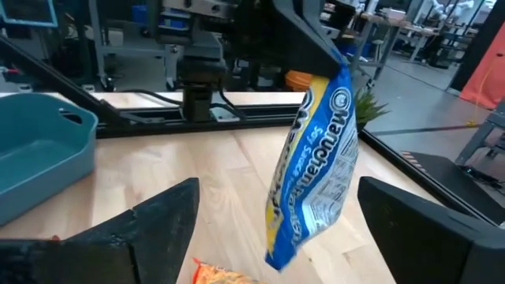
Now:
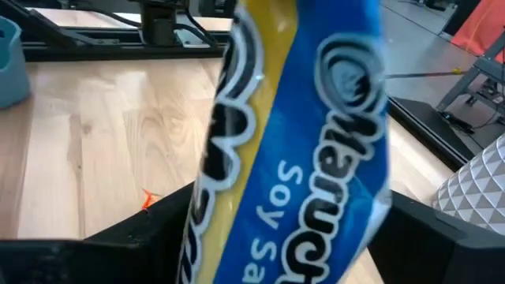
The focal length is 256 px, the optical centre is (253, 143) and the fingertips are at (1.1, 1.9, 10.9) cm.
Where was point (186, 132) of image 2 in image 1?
[224, 200]
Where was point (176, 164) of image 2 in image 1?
[217, 231]
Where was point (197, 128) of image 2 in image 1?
[233, 197]
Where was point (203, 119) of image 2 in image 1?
[238, 187]
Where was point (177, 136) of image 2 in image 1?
[216, 203]
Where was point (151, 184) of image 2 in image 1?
[197, 251]
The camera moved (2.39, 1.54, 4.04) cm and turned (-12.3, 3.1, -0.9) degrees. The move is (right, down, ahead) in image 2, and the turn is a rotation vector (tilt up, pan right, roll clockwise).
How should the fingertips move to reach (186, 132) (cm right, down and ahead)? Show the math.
Match in image 1: (224, 200)
Lens distortion: small
With the camera's turn undone = (224, 200) rotated by (12.3, -3.1, 0.9) degrees = (210, 144)
Shift in x = 210 - 186 = 24 px
Pixels from centre = 210 - 253 = -43 px
Depth = (focal length * move right - pixels from centre * move ahead) / shift = (256 * 2.39 - (-43) * 4.04) / 24 = (611.84 - (-173.72)) / 24 = 785.56 / 24 = 32.7 cm
Right of the camera = (x - centre x) * depth / focal length = (186 - 253) * 32.7 / 256 = -8.6 cm
Down from the camera = (y - centre y) * depth / focal length = (132 - 143) * 32.7 / 256 = -1.4 cm
Offset = (right, down, depth) - fingertips = (-8.6, -1.4, 32.7) - (1.1, 1.9, 10.9) = (-9.7, -3.3, 21.8) cm
Between the fingers? no
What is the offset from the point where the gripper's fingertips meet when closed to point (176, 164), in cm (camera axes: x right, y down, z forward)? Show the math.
Match in image 1: (217, 231)
Lens distortion: small
With the camera's turn undone = (217, 231) rotated by (12.3, -3.1, 0.9) degrees = (204, 173)
Shift in x = 204 - 176 = 28 px
Pixels from centre = 204 - 253 = -49 px
Depth = (focal length * move right - pixels from centre * move ahead) / shift = (256 * 2.39 - (-49) * 4.04) / 28 = (611.84 - (-197.96)) / 28 = 809.8 / 28 = 28.9 cm
Right of the camera = (x - centre x) * depth / focal length = (176 - 253) * 28.9 / 256 = -8.7 cm
Down from the camera = (y - centre y) * depth / focal length = (164 - 143) * 28.9 / 256 = 2.4 cm
Offset = (right, down, depth) - fingertips = (-8.7, 2.4, 28.9) - (1.1, 1.9, 10.9) = (-9.8, 0.5, 18.0) cm
Between the fingers? no
